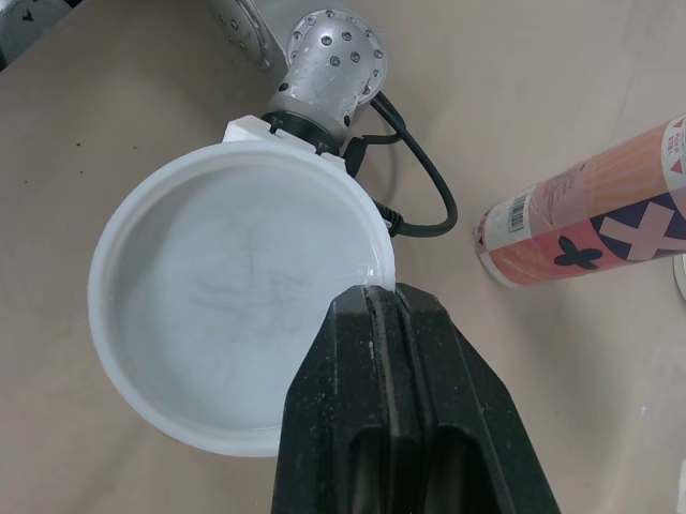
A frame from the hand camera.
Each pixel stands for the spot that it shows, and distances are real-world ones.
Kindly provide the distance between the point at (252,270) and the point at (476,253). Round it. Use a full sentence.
The real-world distance between the point at (252,270) and the point at (476,253) is approximately 24 cm.
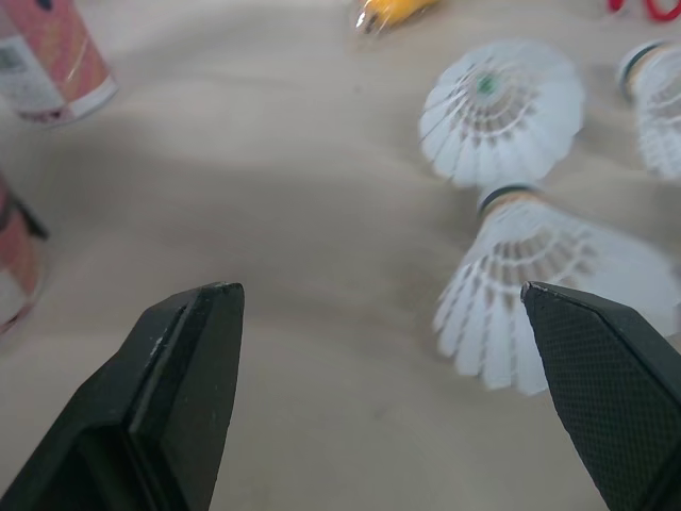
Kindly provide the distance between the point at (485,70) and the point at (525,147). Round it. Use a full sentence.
The real-world distance between the point at (485,70) and the point at (525,147) is approximately 4 cm.
